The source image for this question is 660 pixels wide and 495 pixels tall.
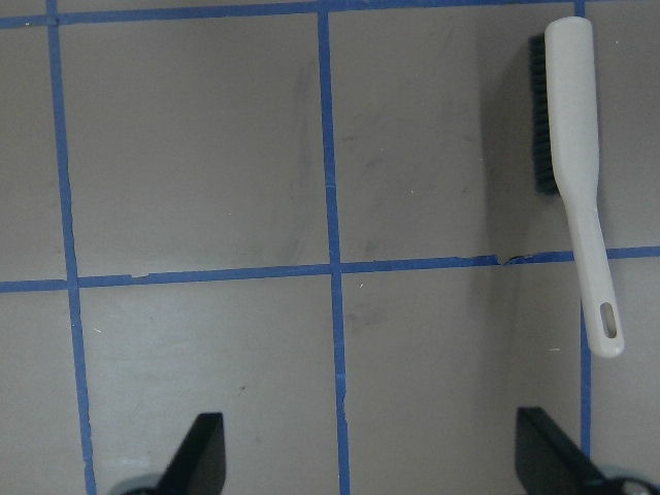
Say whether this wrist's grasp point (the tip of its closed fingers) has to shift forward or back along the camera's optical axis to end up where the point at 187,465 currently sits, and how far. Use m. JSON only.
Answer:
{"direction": "back", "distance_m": 0.045}

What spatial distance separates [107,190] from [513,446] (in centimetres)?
45.3

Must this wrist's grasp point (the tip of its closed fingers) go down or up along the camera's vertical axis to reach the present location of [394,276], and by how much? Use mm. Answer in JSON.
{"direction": "up", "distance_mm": 32}

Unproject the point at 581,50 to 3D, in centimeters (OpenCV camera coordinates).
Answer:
(20.1, -16.1, 38.5)

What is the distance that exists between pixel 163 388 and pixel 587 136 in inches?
17.14

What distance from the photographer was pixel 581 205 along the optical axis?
1.287 feet

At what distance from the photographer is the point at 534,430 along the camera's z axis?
0.132m

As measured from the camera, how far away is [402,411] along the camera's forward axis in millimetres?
459

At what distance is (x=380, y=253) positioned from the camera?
44.7 centimetres

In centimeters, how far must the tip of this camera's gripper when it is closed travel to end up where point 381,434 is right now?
32.5

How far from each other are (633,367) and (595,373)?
1.50 inches

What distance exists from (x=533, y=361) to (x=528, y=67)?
27.5 cm

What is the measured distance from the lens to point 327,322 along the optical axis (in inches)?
17.75

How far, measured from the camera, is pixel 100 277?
0.442 metres

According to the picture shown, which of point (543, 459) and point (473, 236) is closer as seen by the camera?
point (543, 459)

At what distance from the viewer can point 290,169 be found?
43.9 centimetres

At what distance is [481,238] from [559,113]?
4.92 inches

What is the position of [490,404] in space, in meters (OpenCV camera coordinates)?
(0.153, 0.150, 0.461)

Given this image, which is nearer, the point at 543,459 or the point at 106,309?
the point at 543,459

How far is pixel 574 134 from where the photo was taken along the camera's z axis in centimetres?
39.1

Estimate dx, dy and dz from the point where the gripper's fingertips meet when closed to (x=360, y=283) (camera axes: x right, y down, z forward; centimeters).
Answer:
(1.5, -2.6, 28.8)

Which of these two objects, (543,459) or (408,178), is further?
(408,178)

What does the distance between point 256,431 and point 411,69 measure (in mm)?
368

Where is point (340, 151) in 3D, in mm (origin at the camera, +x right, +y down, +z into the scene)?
(9, -90, 439)

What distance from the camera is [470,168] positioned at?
443mm
